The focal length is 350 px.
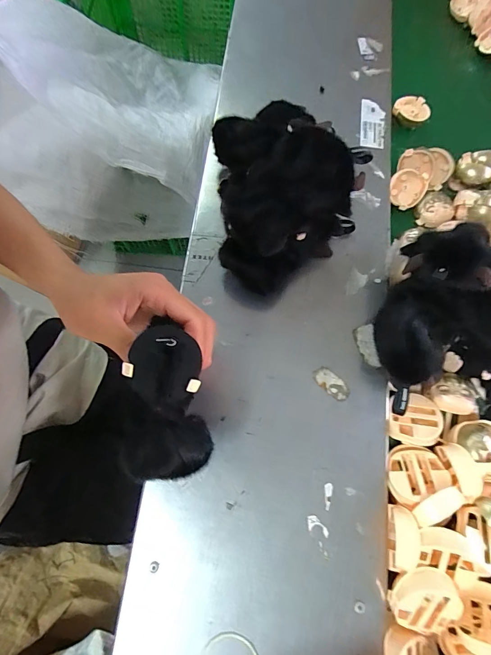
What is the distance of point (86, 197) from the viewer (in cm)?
67.9

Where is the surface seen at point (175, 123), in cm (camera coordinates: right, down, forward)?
(-13.1, -38.0, 64.5)

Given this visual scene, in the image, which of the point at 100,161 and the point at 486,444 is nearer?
the point at 486,444

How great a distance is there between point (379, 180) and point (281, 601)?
0.477 meters

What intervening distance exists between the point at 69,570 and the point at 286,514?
50.5 cm

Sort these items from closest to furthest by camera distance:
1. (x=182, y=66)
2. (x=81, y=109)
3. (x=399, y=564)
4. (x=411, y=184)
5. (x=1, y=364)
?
(x=399, y=564) < (x=1, y=364) < (x=411, y=184) < (x=81, y=109) < (x=182, y=66)

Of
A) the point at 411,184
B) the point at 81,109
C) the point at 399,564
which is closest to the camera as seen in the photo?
the point at 399,564

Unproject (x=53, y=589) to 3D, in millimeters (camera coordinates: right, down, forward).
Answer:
(-323, 442, 586)

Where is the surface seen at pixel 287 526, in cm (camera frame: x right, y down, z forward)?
(4.0, 19.1, 33.3)

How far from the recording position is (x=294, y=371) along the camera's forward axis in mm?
373

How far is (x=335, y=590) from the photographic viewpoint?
319 millimetres

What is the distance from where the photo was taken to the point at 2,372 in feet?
1.279

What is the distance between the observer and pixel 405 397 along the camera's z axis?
0.338 metres

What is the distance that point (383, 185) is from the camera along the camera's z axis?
1.452 ft

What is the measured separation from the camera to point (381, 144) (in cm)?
45.6

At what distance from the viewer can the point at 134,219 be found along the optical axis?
0.759 metres

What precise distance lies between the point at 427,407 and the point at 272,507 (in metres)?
0.193

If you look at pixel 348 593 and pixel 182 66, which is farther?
pixel 182 66

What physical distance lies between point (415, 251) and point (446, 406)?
0.554ft

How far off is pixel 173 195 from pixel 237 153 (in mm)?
446

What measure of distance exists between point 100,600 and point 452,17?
114.2 centimetres

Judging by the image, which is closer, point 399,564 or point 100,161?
point 399,564

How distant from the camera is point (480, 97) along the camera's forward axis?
1.773 feet
